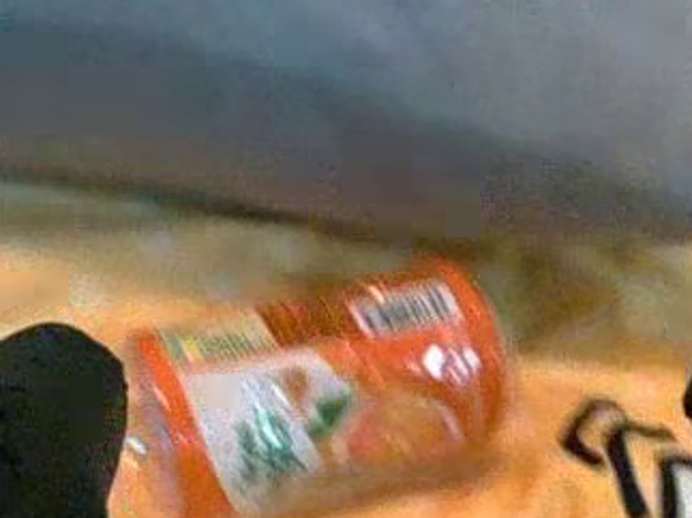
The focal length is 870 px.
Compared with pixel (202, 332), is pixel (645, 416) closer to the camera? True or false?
False
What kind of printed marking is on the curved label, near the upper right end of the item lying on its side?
A barcode
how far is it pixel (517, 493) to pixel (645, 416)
About 0.055m
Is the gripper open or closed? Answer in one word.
Open
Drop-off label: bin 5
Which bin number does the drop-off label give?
The label gives bin number 5.
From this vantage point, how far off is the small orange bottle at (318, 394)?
About 0.219m
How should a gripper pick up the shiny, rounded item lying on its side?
Grip it gently across its rounded sides so that it doesn't roll away or get crushed.
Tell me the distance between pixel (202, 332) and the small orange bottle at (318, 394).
About 0.036m
